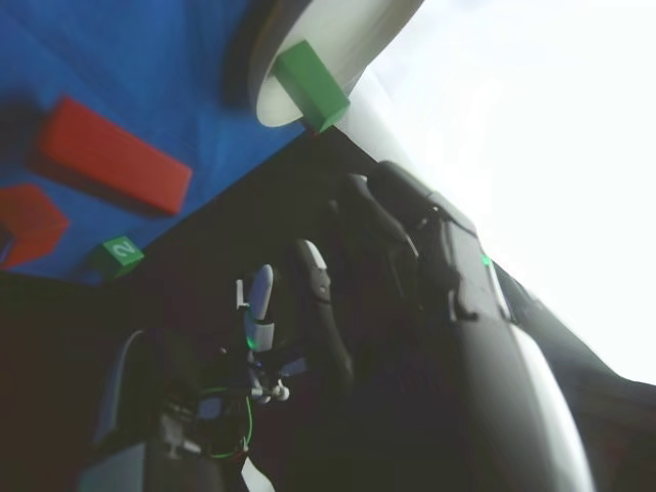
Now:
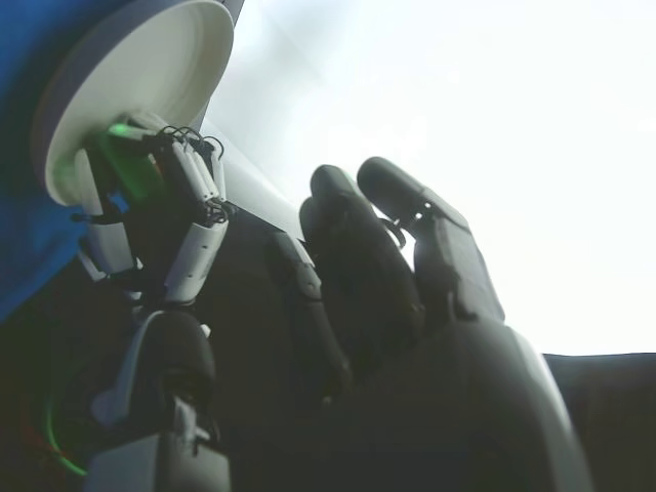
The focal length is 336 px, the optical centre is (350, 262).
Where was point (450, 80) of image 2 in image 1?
out of view
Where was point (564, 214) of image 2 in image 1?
out of view
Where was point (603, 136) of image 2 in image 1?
out of view
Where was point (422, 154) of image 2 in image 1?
[610, 133]
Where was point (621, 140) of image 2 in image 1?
out of view
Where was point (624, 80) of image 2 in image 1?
out of view
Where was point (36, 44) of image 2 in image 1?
out of view
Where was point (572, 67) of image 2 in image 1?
out of view
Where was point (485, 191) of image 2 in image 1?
out of view
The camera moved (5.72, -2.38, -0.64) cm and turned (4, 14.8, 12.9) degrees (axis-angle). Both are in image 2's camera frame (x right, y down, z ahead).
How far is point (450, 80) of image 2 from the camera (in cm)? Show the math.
Same point in image 1: out of view, so can't triangulate
Depth by eye ≈ 38.7 cm
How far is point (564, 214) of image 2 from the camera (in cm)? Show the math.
Same point in image 1: out of view, so can't triangulate
Depth by eye ≈ 47.2 cm
